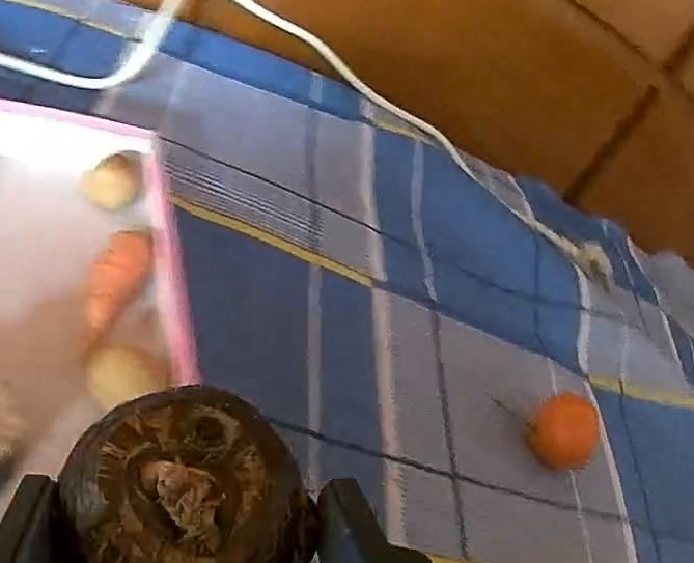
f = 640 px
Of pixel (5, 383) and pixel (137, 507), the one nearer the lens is pixel (137, 507).
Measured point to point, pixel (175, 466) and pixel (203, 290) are 18.4 centimeters apart.
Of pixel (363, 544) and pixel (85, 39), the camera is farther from pixel (85, 39).
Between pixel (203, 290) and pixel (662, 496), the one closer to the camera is pixel (203, 290).
